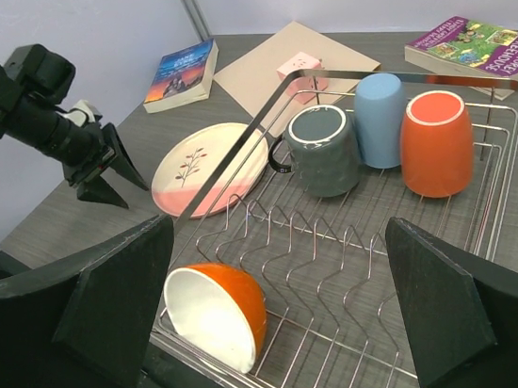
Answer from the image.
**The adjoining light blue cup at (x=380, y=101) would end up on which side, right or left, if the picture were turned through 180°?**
Left

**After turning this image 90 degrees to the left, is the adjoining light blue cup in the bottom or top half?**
Top

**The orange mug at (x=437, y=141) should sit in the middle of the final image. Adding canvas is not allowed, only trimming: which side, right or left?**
Left

